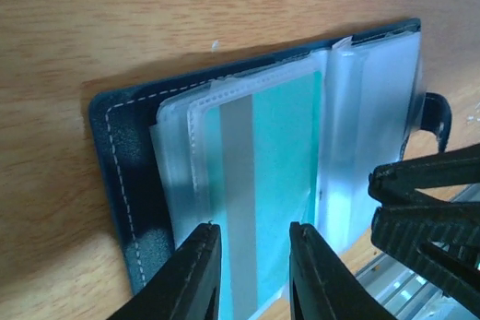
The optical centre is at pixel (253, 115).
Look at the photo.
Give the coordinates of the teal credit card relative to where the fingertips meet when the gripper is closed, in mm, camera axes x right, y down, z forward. [2, -28, 14]
